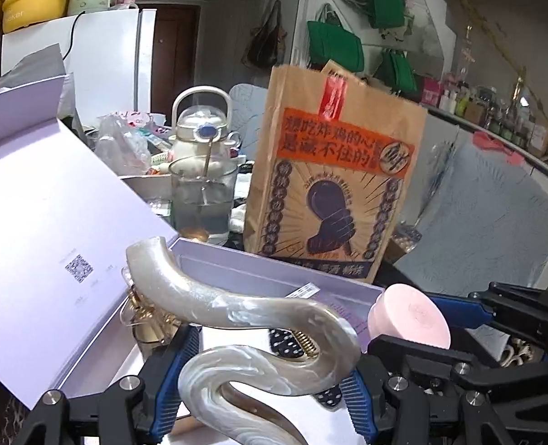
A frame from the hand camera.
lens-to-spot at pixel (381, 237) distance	290 mm.
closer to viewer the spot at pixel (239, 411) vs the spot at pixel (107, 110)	The spot at pixel (239, 411).
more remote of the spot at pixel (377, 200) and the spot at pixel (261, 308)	The spot at pixel (377, 200).
